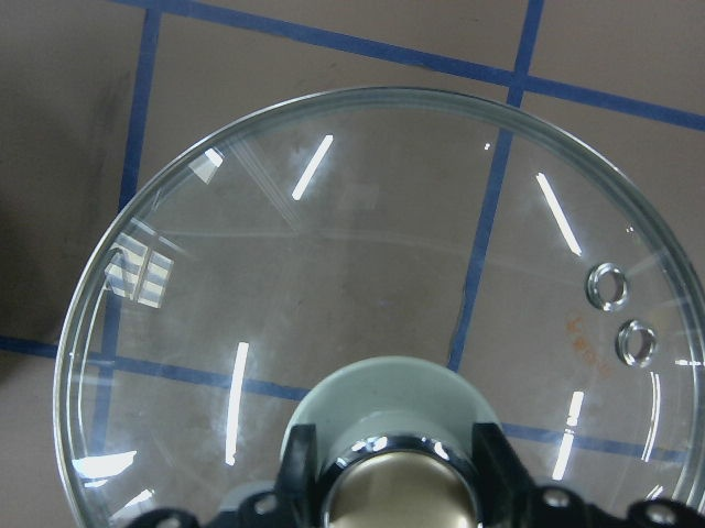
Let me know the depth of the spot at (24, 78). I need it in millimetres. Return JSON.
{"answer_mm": 317}
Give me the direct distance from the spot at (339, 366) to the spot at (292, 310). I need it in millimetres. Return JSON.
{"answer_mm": 51}
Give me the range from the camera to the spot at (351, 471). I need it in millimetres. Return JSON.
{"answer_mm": 122}
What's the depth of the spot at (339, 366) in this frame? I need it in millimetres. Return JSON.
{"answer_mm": 334}
